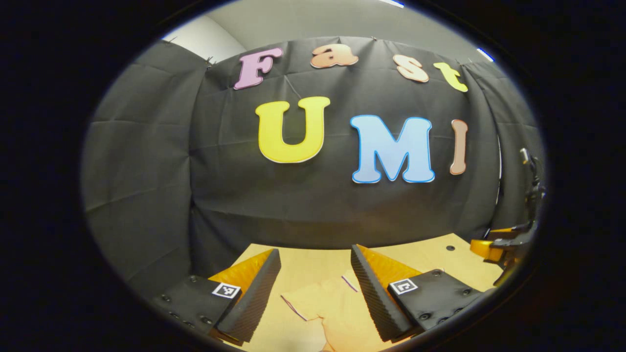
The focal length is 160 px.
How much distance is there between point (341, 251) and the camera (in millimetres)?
689

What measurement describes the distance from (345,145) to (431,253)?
0.75 meters

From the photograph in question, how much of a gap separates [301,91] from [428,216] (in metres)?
1.03

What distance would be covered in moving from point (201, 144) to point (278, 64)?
791 millimetres

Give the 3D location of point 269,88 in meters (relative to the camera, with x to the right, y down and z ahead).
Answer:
(-0.257, -0.615, 0.766)

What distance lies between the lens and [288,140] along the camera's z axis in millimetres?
745

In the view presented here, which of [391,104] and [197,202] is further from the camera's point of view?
[197,202]

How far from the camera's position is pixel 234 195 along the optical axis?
771 millimetres

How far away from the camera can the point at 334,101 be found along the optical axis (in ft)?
2.34

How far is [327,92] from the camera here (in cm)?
71.9

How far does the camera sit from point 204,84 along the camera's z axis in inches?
32.50

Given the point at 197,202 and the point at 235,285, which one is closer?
the point at 235,285

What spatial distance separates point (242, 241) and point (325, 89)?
1.07m

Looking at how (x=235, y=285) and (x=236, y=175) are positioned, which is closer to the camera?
(x=235, y=285)

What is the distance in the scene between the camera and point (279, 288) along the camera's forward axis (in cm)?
42.5

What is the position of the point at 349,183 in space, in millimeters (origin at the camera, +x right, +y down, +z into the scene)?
(170, 23, 698)

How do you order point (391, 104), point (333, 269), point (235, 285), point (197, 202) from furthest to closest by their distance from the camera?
point (197, 202) → point (391, 104) → point (333, 269) → point (235, 285)

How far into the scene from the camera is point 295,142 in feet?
2.43

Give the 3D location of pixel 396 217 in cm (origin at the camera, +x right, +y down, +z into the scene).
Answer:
(41.0, 21.2, 66.8)

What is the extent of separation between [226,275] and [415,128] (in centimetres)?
90.0

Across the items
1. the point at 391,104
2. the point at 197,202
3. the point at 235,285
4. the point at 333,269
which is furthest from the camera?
the point at 197,202

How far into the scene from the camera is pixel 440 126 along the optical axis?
61.1cm

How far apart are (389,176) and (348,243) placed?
0.42 m
